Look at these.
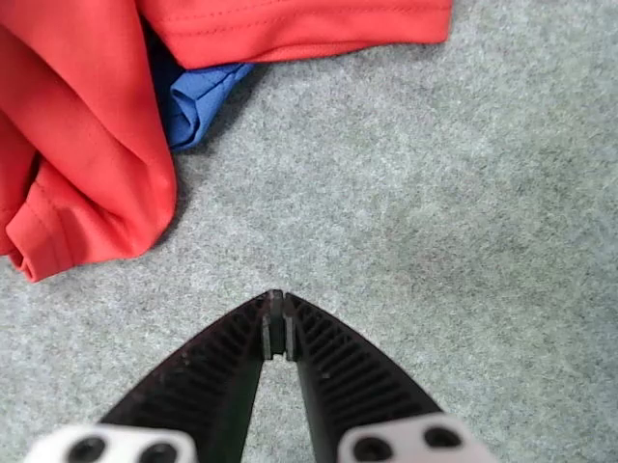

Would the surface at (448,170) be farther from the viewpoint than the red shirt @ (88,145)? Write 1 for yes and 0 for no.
1
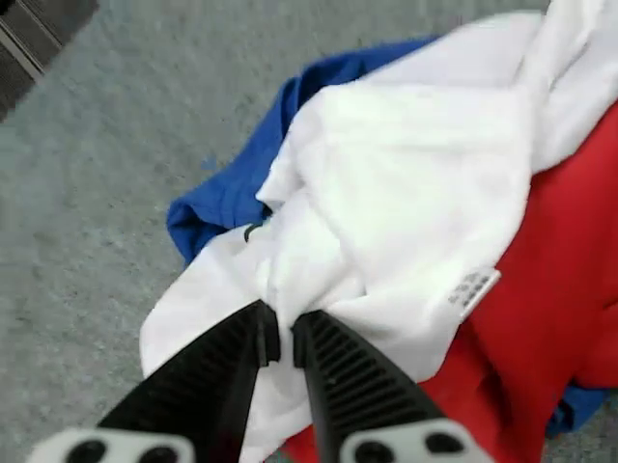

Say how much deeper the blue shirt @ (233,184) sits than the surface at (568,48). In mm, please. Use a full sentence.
The distance from the camera to the blue shirt @ (233,184) exceeds that to the surface at (568,48) by 59 millimetres.
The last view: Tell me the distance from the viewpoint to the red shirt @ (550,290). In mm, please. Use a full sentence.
Measured from the camera, the red shirt @ (550,290) is 148 millimetres away.
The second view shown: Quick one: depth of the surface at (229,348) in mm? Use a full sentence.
The depth of the surface at (229,348) is 106 millimetres.
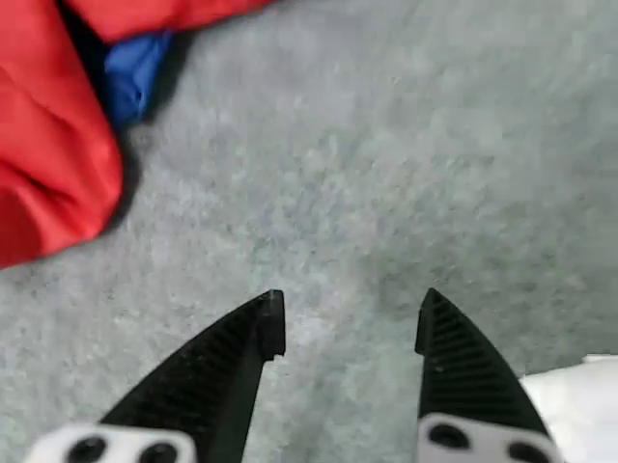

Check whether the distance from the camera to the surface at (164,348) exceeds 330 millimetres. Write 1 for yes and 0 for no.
0
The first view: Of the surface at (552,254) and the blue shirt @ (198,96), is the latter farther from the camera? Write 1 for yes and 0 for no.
0
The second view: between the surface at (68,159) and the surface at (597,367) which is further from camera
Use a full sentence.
Of the surface at (68,159) and the surface at (597,367), the one farther from the camera is the surface at (68,159).
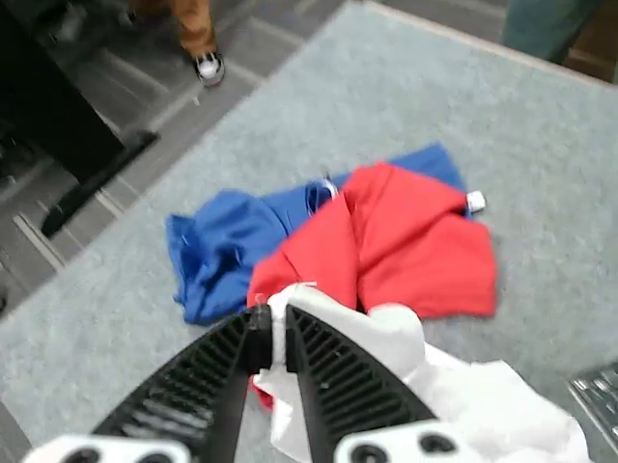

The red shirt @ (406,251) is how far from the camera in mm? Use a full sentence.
From where the picture was taken, the red shirt @ (406,251) is about 356 millimetres away.
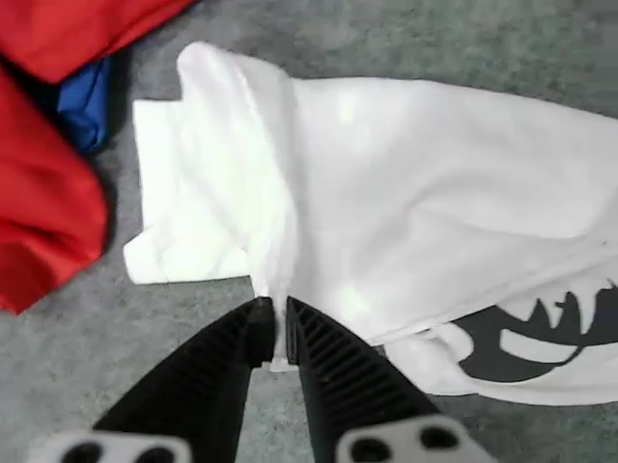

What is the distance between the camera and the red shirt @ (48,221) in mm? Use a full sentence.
The red shirt @ (48,221) lies at roughly 192 millimetres from the camera.
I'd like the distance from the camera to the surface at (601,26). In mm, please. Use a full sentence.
The camera's distance to the surface at (601,26) comes out to 174 millimetres.
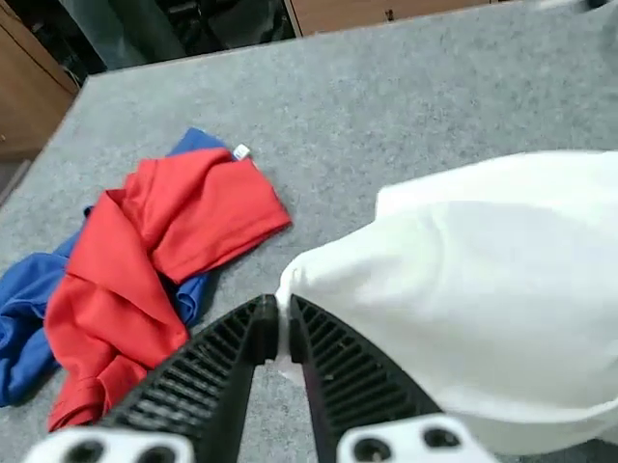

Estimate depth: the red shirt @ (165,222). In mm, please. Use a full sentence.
The camera sees the red shirt @ (165,222) at a depth of 336 millimetres.
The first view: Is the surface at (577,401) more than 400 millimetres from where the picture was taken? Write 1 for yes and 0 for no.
0
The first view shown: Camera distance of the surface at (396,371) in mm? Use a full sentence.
The estimated depth of the surface at (396,371) from the camera is 95 millimetres.
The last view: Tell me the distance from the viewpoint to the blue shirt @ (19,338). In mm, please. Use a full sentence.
The depth of the blue shirt @ (19,338) is 344 millimetres.
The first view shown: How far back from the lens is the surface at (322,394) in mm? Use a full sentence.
From where the picture was taken, the surface at (322,394) is about 91 millimetres away.
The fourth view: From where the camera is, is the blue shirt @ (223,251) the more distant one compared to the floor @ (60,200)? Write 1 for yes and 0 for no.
0
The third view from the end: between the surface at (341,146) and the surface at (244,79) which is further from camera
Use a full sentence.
Comparing the surface at (244,79) and the surface at (341,146), the more distant object is the surface at (244,79).
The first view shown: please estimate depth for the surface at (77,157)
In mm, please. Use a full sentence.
Looking through the camera, the surface at (77,157) is about 157 millimetres away.
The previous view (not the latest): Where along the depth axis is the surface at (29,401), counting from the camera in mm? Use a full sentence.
The surface at (29,401) sits 242 millimetres from the camera.
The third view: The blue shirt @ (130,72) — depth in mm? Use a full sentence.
Measured from the camera, the blue shirt @ (130,72) is 163 millimetres away.
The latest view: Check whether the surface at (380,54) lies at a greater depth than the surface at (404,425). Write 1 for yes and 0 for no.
1
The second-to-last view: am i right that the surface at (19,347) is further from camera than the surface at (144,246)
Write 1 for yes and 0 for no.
1
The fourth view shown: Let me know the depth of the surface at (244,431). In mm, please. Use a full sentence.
The estimated depth of the surface at (244,431) from the camera is 352 millimetres.
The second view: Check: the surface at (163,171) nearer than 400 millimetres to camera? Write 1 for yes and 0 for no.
1
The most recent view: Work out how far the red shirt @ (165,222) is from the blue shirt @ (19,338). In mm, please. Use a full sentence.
From the red shirt @ (165,222) to the blue shirt @ (19,338) it is 147 millimetres.
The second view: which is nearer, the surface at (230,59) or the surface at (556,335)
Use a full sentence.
Depth-wise, of the surface at (230,59) and the surface at (556,335), the nearer is the surface at (556,335).
